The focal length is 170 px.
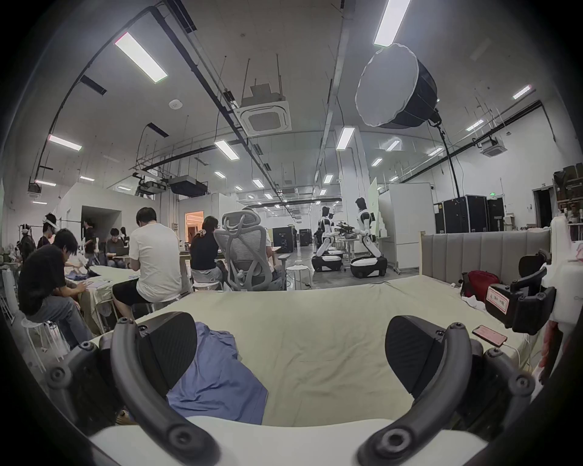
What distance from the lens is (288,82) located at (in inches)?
138.80

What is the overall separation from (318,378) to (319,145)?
7.55 m

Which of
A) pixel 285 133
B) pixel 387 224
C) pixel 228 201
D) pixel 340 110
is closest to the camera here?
pixel 387 224

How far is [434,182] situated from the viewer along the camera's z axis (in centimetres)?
584.3

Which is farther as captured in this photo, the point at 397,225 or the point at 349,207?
the point at 349,207

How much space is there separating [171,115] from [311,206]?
6861 mm

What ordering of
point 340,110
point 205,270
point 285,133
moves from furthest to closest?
point 285,133, point 340,110, point 205,270

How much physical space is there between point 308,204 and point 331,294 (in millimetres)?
7181

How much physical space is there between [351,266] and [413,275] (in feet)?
3.96

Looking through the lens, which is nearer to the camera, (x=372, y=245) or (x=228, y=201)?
(x=372, y=245)

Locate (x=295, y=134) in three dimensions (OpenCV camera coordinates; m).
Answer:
(0.154, -3.896, 6.109)

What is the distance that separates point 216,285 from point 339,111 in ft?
20.02

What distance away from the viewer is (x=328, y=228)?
12.884 ft

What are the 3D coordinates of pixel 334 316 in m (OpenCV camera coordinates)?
(0.212, 0.419, 0.790)

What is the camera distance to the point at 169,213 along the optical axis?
6.32m

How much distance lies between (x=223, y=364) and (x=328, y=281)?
113.41 inches

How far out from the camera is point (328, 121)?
4263 mm

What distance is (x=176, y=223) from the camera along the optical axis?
21.887 ft

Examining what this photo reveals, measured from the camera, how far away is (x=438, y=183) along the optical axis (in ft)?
18.34

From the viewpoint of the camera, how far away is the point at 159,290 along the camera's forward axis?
3.544 feet

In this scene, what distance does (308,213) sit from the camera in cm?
808.3

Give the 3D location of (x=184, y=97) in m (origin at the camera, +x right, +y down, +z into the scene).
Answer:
(-3.075, -3.892, 3.287)

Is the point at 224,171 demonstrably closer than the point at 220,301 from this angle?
No
